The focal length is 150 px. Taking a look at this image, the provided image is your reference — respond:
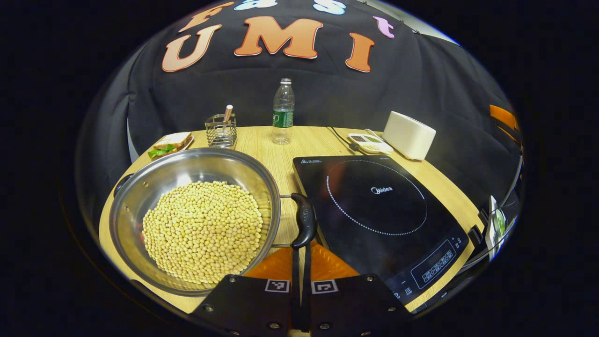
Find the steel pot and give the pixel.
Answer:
[140, 196]

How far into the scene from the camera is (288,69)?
519 millimetres

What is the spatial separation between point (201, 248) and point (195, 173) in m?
0.170

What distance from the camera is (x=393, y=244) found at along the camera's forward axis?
14.1cm

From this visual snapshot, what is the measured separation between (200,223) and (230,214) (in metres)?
0.052

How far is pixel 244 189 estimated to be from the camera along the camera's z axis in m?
0.247

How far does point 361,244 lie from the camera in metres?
0.146

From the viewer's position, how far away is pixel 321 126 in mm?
750

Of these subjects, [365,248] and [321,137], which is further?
[321,137]

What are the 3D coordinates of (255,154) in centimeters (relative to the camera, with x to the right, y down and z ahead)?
(-12.1, -5.5, 40.4)

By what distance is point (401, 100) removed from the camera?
0.684m

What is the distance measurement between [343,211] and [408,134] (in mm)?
480

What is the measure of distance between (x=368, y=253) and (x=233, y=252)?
0.166 m

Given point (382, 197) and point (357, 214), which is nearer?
point (357, 214)

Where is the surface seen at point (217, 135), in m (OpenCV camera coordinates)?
(-0.239, -0.121, 0.380)

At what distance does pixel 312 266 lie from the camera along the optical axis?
0.292ft

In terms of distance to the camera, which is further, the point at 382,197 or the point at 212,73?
the point at 212,73

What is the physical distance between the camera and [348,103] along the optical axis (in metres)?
0.680
